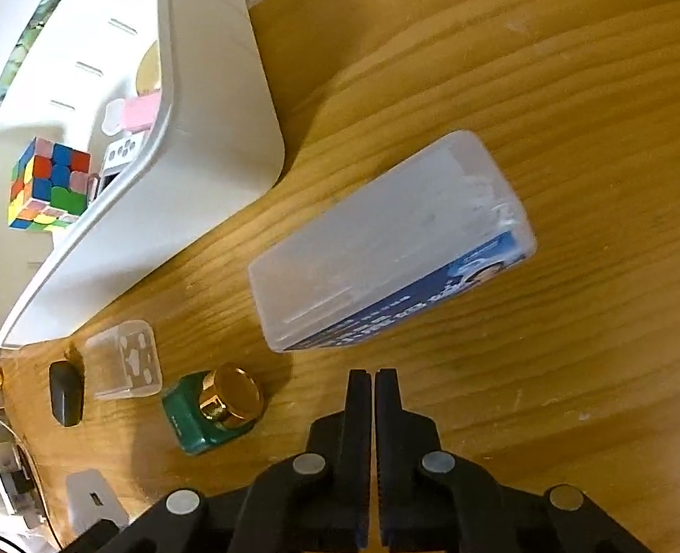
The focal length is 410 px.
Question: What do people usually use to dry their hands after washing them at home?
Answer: A hand towel

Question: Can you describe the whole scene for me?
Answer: A black two-fingered gripper points at a wooden surface where a translucent plastic box with a blue label is lying. To the left are a small green item with a gold-coloured cap, a little clear container and a small black object. A white bin in the upper left holds a colourful puzzle toy and other odds and ends.

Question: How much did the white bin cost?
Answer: The photo doesn't show what the white bin cost, so I can't tell.

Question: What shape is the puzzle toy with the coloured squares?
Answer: It is a cube.

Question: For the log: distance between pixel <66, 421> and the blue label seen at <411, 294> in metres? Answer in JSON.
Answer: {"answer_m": 0.362}

